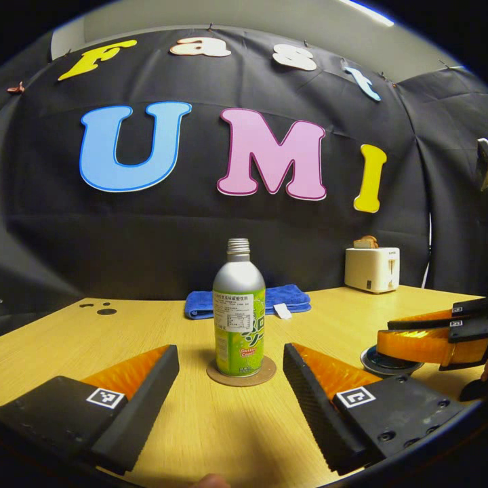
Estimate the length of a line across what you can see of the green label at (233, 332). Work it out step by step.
Real size ≈ 6.0 cm
Edges: (214, 333), (263, 332)
Apparent size = √((263 − 214)² + (333 − 332)²) = 49 px
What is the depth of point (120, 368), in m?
0.097
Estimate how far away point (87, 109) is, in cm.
46.0
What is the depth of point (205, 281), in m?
0.627
